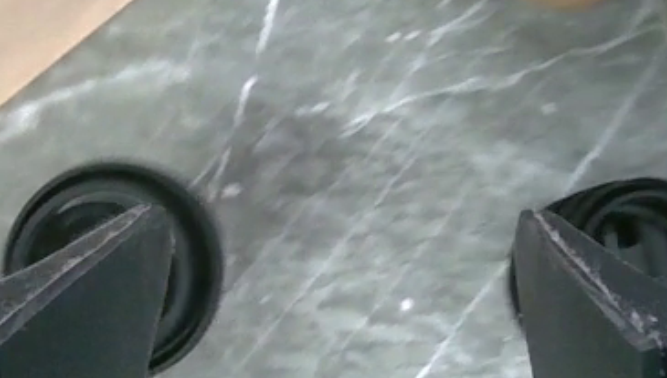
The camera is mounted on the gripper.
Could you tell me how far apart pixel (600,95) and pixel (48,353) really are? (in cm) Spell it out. thirty-eight centimetres
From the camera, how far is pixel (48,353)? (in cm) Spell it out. ten centimetres
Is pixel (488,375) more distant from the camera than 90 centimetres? no
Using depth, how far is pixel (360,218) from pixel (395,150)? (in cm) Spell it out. four centimetres
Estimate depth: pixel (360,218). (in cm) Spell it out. forty-three centimetres
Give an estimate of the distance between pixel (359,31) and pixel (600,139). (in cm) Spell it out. fifteen centimetres
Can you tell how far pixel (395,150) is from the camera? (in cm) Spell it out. forty-three centimetres
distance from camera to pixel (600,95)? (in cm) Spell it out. forty-three centimetres
